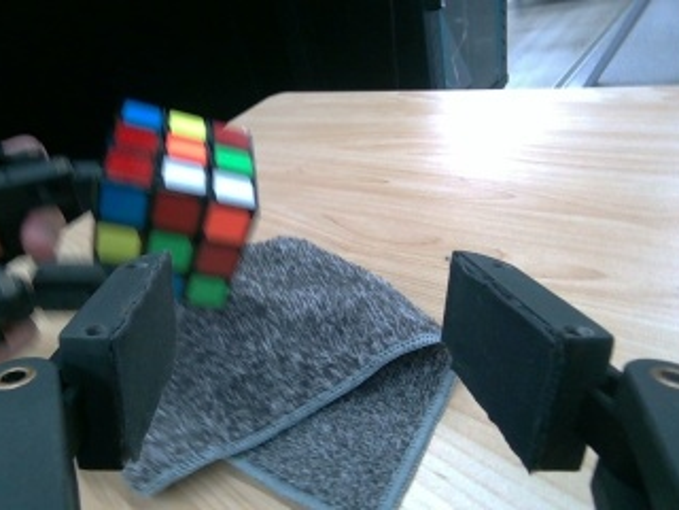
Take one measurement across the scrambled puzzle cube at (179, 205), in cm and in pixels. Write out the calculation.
Real span: about 6.0 cm
Opposite edges: (103, 183), (252, 226)
Span in pixels = sqrt((252 - 103)^2 + (226 - 183)^2) = 155 px
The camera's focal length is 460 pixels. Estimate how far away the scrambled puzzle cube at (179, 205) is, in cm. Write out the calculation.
Depth = focal length * real span / span in pixels = 460 * 6.0 / 155 = 17.8 cm
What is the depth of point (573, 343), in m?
0.064
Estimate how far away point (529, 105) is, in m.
0.416
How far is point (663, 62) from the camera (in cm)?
149.5
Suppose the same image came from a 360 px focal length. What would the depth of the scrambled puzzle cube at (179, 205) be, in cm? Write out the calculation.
Depth = focal length * real span / span in pixels = 360 * 6.0 / 155 = 13.9 cm
